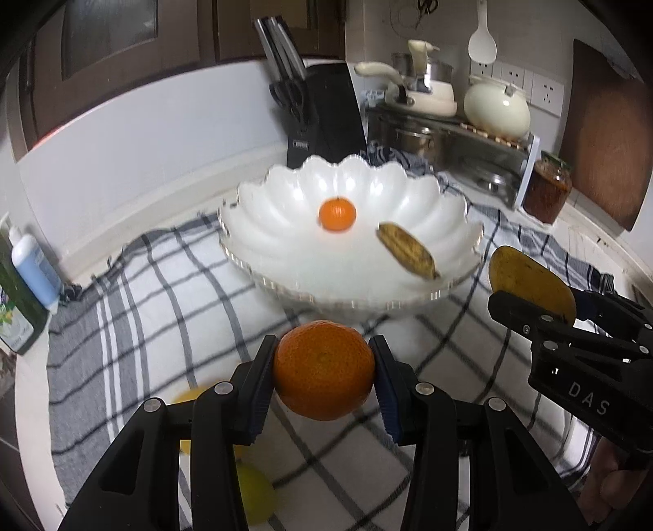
[request] Camera distance of point 374,135 in meters? Digits only.
[reply] 0.528
[request] Camera distance of point 190,123 in meters? Digits only.
[reply] 0.330
[request] Camera distance of point 263,312 in meters? Digits only.
[reply] 0.242
[request] Camera distance of point 313,176 in meters? Digits only.
[reply] 0.348
[request] Camera distance of point 415,260 in meters? Digits only.
[reply] 0.248
